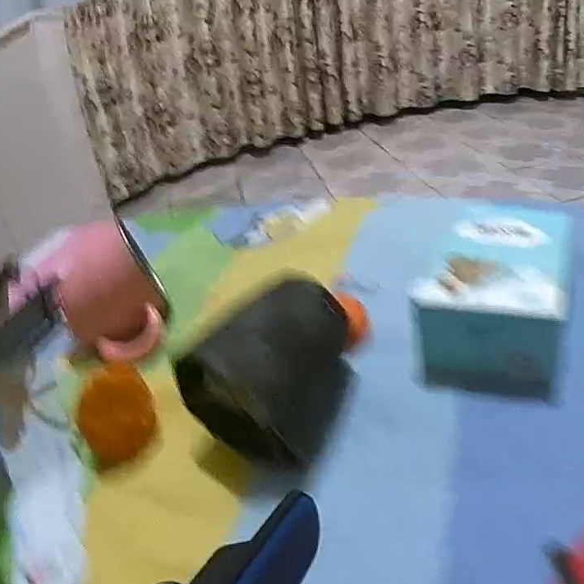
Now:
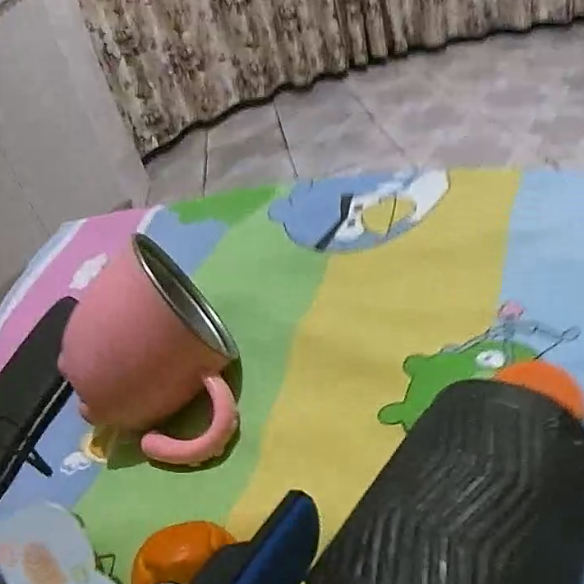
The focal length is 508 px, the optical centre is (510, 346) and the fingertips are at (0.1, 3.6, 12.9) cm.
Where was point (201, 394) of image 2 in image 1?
[143, 319]
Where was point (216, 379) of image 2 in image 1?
[154, 310]
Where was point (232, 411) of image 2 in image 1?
[160, 331]
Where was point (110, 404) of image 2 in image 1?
[83, 315]
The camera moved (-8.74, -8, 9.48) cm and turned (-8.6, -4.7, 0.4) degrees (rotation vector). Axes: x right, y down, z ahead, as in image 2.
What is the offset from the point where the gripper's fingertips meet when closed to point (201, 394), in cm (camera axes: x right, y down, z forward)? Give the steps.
Match in image 1: (143, 319)
Lens distortion: too large to triangulate
Estimated depth ~ 20.5 cm
Right of the camera ~ -14.4 cm
Down from the camera ~ 2.2 cm
Offset = (right, down, depth) - fingertips = (-14.4, 2.2, 20.5) - (0.1, 3.6, 12.9) = (-14.5, -1.4, 7.6) cm
Between the fingers? no
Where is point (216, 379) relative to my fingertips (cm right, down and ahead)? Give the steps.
Match in image 1: (154, 310)
Lens distortion: too large to triangulate
Estimated depth ~ 19.3 cm
Right of the camera ~ -12.7 cm
Down from the camera ~ 1.4 cm
Offset = (right, down, depth) - fingertips = (-12.7, 1.4, 19.3) - (0.1, 3.6, 12.9) = (-12.8, -2.2, 6.4) cm
Between the fingers? no
